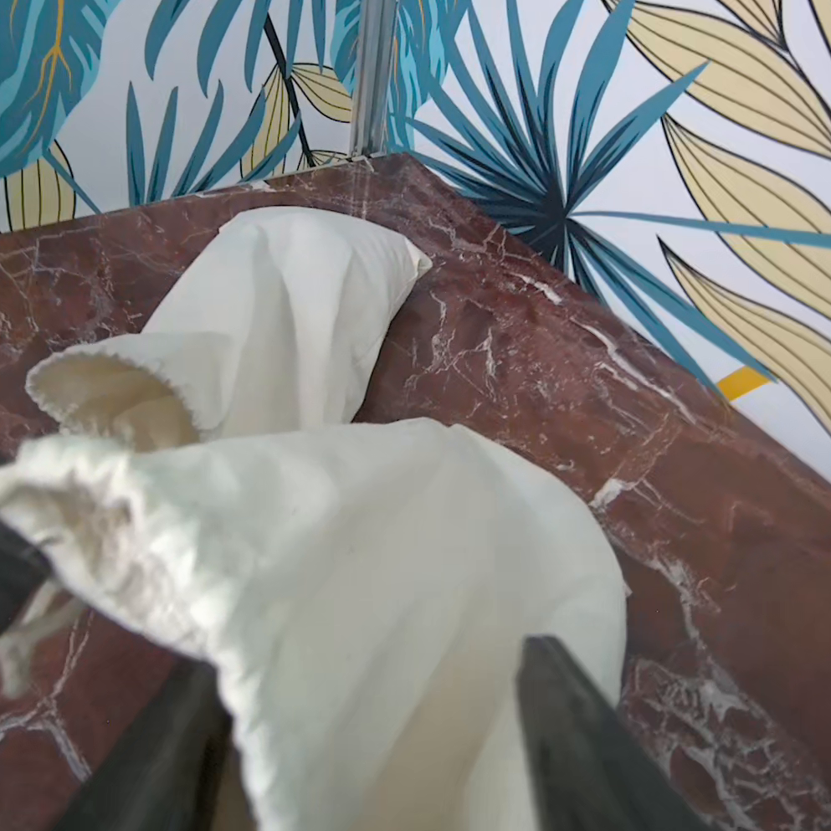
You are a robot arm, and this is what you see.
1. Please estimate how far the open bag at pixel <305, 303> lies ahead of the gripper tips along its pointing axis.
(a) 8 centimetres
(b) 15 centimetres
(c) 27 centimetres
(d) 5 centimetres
(c)
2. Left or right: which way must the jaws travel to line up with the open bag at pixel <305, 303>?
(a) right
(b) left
(b)
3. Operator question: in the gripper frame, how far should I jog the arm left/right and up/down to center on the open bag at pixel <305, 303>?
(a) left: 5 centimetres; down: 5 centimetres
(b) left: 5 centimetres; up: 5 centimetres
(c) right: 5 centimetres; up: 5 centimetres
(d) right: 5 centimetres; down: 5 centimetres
(a)
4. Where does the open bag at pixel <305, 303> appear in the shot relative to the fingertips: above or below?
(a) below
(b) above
(b)
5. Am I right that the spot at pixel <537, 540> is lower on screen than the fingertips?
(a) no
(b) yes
(a)
